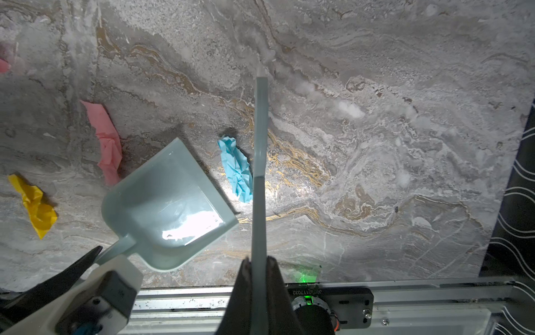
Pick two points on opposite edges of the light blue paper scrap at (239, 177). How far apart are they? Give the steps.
Actual size: about 8.9 cm
Edges: (227, 136), (247, 202)
Size in the image = sqrt((247 - 227)^2 + (202 - 136)^2) = 69 px
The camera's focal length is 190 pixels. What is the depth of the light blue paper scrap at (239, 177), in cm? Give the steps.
Depth = focal length * actual size / size in the image = 190 * 8.9 / 69 = 24.5 cm
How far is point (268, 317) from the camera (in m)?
0.065
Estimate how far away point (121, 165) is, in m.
0.250
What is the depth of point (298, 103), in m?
0.221
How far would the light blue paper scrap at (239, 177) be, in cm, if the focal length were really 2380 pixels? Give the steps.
Depth = focal length * actual size / size in the image = 2380 * 8.9 / 69 = 307.0 cm
